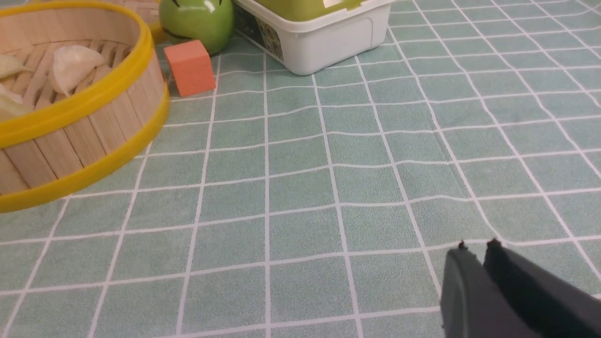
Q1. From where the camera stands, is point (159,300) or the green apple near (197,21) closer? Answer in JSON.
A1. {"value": "point (159,300)"}

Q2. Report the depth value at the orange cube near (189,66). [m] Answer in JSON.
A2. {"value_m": 0.381}

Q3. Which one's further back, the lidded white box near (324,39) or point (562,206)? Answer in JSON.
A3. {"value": "lidded white box near (324,39)"}

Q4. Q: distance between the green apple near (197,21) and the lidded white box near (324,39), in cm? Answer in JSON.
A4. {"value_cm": 12.2}

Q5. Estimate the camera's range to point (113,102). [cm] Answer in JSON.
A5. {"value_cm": 30.3}

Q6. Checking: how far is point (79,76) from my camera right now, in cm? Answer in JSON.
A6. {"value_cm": 36.5}

